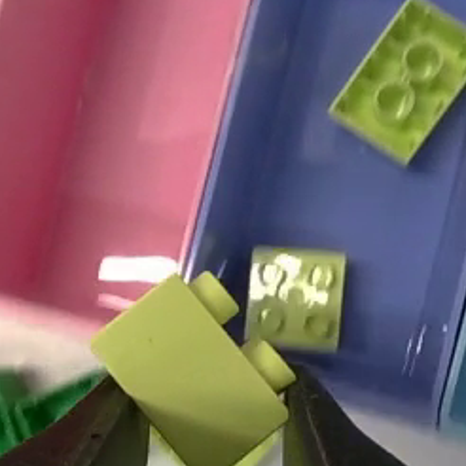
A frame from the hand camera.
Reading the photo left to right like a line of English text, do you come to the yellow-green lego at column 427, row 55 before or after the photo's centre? after
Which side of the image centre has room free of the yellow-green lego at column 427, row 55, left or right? left
